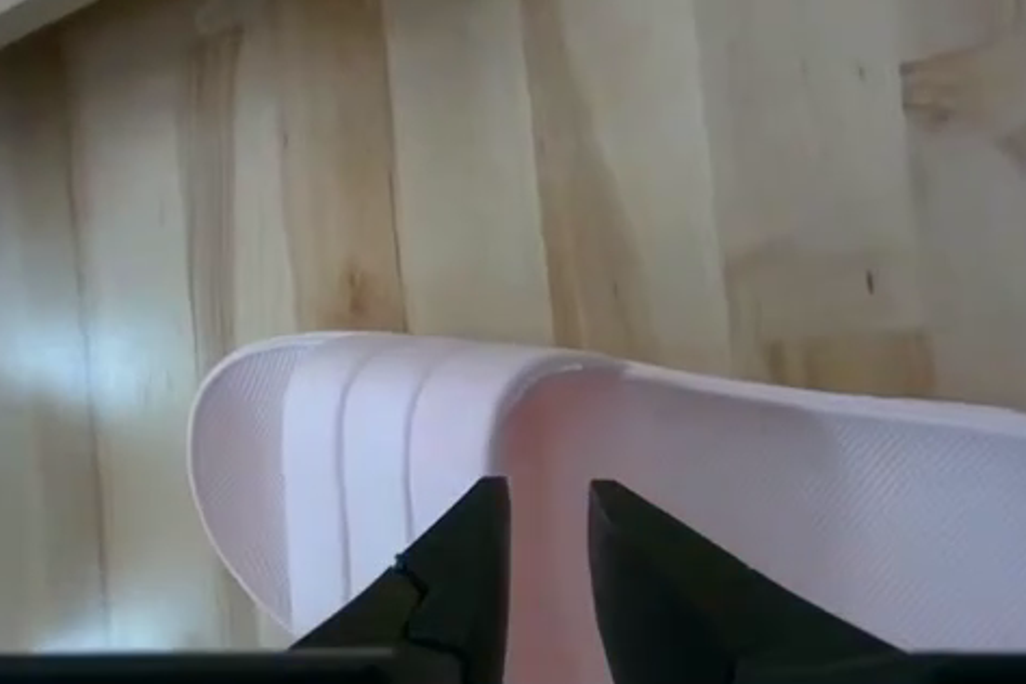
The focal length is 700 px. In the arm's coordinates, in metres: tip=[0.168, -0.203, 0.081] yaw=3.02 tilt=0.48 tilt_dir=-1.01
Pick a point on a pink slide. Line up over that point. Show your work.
Pink slide: at (962, 522)
Going straight down, the gripper lands at: (611, 467)
Error right in the image ≈ 0.079 m
Error up in the image ≈ -0.012 m
Image right, in the arm's axes = (cos(yaw), sin(yaw)) = (cos(3.02), sin(3.02)) = (-0.993, 0.121)
Image up, in the arm's axes = (-sin(yaw), cos(yaw)) = (-0.121, -0.993)
Move = error right × image right + error up × image up = 0.079 × (-0.993, 0.121) + (-0.012) × (-0.121, -0.993) = (-0.077, 0.021) m
Goal = tip + move = (0.168, -0.203) + (-0.077, 0.021) = (0.091, -0.182) m
Length of the move = √((-0.077)² + 0.021²) = 0.080 m
Already lined up (within 0.02 m)? 0.080 ≥ 0.02, so no
